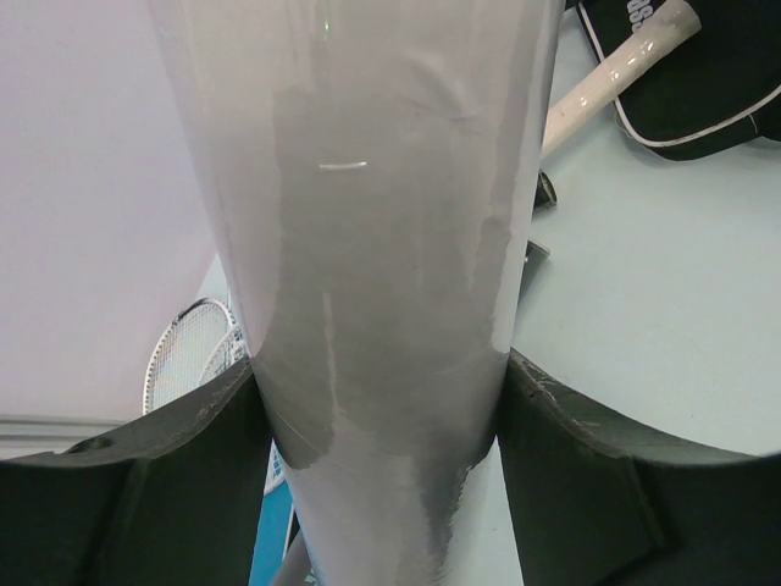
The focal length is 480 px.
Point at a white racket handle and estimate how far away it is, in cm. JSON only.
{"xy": [674, 23], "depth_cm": 31.1}
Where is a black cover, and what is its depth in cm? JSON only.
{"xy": [709, 98], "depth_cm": 30.0}
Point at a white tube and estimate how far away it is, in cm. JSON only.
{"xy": [364, 131], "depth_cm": 6.9}
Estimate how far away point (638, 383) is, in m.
0.305
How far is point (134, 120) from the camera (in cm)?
58.1
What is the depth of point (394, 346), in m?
0.091
